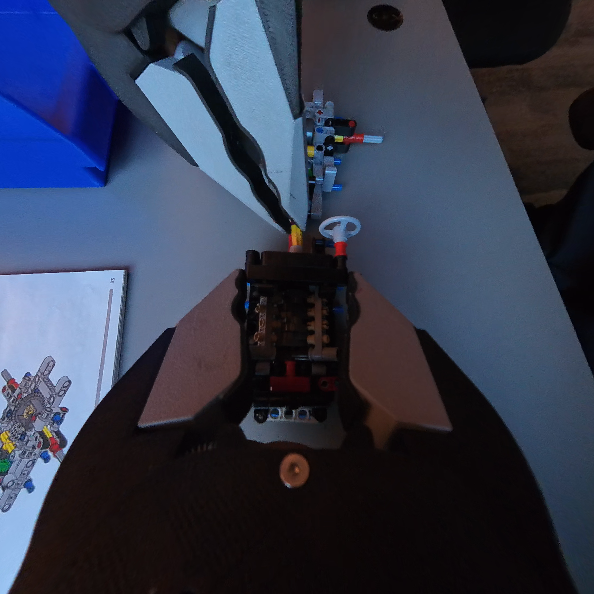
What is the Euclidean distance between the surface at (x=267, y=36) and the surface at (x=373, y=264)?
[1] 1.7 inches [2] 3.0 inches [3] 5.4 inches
[3]
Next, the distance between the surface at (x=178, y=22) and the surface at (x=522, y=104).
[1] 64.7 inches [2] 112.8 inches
[1]
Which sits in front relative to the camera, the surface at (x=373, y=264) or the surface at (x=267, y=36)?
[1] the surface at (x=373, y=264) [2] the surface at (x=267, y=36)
[2]
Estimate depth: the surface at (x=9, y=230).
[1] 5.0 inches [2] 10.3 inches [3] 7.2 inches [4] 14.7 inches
[3]
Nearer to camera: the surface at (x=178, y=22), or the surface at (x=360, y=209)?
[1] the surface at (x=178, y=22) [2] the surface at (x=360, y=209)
[1]
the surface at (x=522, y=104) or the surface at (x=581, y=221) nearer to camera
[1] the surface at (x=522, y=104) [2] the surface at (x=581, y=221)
[2]
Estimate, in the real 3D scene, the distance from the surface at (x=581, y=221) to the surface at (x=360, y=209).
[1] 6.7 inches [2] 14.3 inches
[1]
